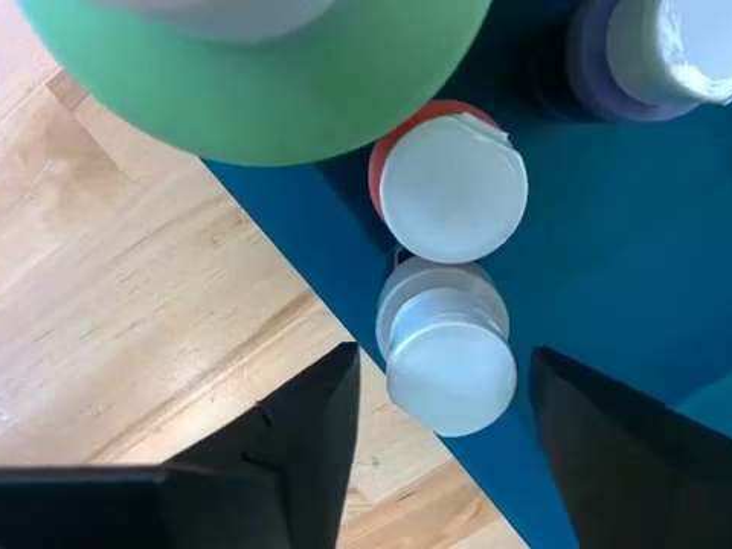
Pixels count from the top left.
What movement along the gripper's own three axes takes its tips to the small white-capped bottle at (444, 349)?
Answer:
Left 1 millimeter / up 8 millimeters / back 8 millimeters.
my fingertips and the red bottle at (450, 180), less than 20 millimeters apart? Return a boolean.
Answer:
False
